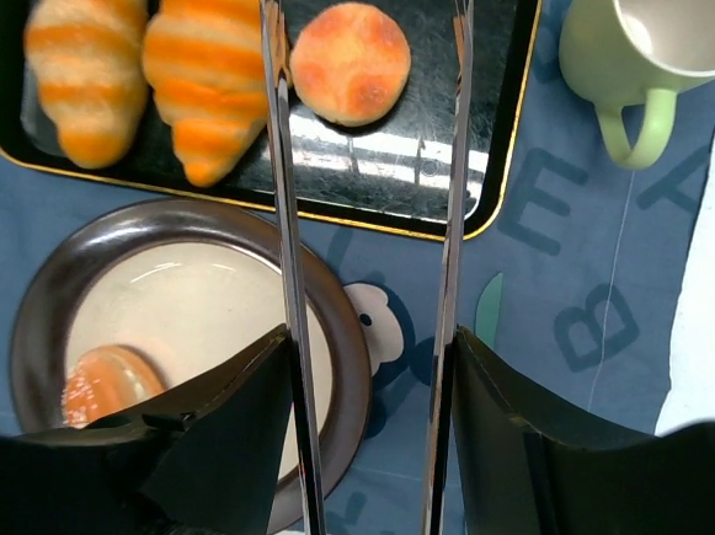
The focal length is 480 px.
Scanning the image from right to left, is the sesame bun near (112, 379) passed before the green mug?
no

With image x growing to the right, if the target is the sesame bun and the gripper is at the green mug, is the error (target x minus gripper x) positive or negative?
negative

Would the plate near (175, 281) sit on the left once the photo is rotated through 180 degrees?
no

